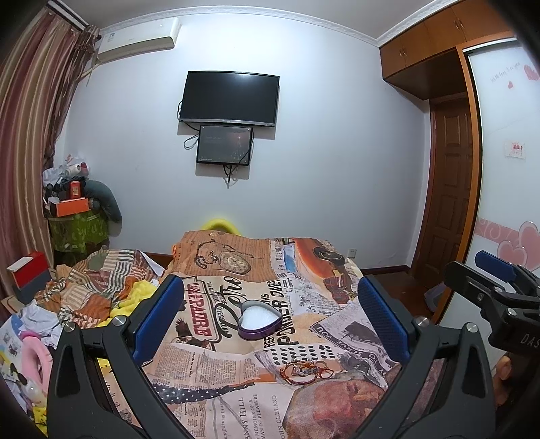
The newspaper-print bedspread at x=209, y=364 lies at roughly 29.3 centimetres from the camera.
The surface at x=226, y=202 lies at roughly 160.0 centimetres from the camera.
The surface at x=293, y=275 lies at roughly 73.3 centimetres from the camera.
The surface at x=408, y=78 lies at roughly 132.2 centimetres from the camera.
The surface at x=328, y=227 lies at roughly 178.9 centimetres from the camera.
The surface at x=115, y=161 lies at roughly 135.0 centimetres from the camera.
